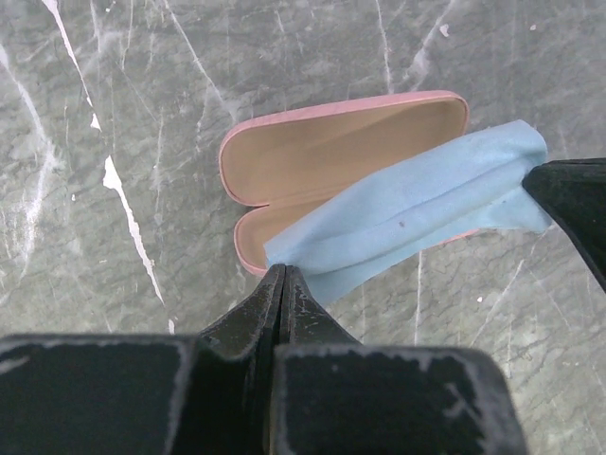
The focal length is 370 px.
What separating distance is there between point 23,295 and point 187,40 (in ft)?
0.642

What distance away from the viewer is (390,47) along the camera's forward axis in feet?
0.894

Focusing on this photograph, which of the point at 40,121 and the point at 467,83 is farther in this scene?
the point at 467,83

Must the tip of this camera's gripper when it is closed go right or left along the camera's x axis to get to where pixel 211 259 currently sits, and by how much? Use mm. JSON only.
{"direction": "left", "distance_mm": 61}

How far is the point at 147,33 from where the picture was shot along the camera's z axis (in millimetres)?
246

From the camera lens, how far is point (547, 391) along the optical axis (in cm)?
27.9

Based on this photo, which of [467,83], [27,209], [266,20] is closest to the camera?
[27,209]

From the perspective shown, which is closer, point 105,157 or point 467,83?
point 105,157

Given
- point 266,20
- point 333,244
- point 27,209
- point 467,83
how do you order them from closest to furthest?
point 333,244 → point 27,209 → point 266,20 → point 467,83

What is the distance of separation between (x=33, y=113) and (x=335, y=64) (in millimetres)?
203

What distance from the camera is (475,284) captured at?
0.274 metres

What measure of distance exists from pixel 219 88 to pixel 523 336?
28.7 cm

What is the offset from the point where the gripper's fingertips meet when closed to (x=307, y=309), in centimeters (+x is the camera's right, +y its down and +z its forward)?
(0.0, 0.2, -5.2)

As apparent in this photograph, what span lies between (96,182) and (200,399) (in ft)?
0.796

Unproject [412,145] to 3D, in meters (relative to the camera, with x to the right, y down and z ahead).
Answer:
(0.073, -0.056, 0.246)

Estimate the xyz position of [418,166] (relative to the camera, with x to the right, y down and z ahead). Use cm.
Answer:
(5.4, -3.0, 17.2)

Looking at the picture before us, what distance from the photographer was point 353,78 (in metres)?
0.267

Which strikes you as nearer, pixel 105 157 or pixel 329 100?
pixel 105 157

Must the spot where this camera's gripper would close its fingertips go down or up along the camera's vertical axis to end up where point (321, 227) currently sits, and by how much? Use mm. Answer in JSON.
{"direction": "up", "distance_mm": 20}

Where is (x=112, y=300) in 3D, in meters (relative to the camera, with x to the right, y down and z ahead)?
(-0.122, 0.045, 0.236)

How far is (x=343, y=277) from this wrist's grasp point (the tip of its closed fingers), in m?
0.020

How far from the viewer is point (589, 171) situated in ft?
0.440

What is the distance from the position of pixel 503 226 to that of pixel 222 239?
0.543 ft

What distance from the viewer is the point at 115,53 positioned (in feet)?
0.796

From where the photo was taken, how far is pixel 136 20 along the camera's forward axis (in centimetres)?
24.6

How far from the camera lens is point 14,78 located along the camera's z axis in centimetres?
23.3

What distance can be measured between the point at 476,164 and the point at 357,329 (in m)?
0.141
